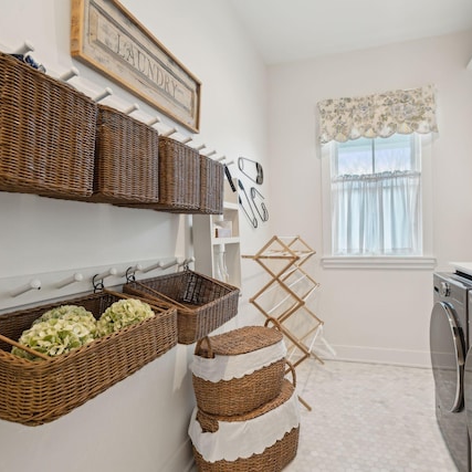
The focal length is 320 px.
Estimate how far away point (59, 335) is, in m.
0.687
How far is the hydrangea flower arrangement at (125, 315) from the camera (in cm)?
89.9
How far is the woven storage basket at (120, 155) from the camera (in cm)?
89.1
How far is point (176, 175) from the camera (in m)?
1.144
